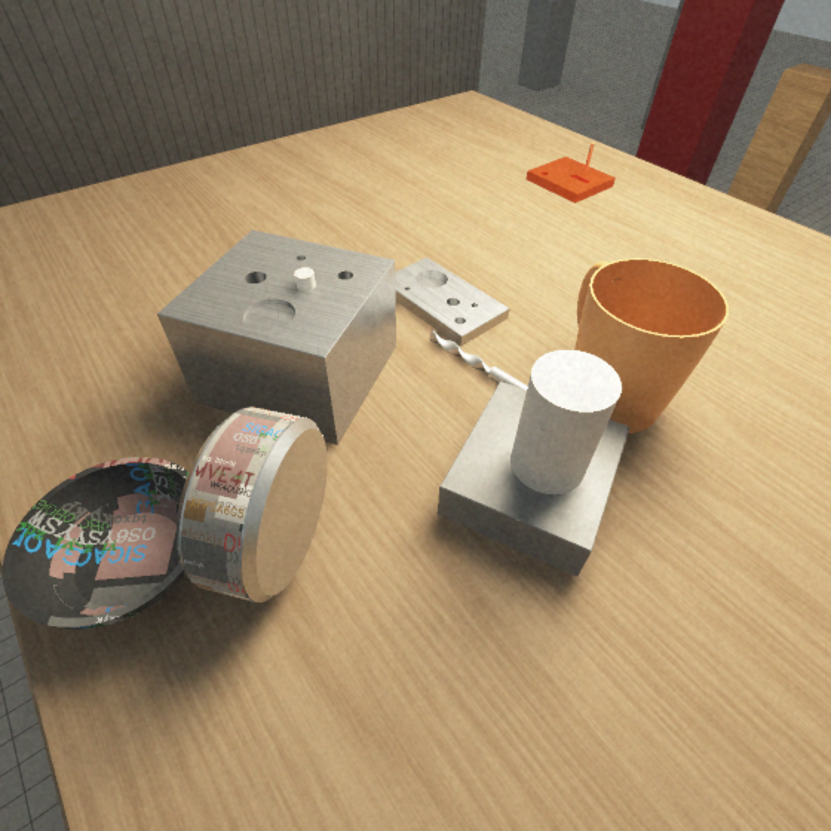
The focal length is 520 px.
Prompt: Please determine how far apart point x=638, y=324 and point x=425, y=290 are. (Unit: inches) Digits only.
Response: 6

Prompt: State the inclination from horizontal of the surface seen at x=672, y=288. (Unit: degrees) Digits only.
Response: 88

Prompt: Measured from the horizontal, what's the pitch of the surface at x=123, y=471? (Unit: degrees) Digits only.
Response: 71

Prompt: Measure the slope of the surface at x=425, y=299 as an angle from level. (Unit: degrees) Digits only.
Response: 1

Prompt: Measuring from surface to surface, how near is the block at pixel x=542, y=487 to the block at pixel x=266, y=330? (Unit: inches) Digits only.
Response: 3

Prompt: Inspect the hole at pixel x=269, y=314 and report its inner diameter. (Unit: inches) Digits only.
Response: 1

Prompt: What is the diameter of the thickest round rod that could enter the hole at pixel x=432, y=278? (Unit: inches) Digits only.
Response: 1

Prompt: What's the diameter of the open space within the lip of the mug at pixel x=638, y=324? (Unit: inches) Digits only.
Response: 3

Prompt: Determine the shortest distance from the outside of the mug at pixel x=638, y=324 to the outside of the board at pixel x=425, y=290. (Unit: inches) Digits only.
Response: 2

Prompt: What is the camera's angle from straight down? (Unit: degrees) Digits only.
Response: 42

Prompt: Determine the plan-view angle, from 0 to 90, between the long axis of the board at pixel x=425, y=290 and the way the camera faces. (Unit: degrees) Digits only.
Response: 42

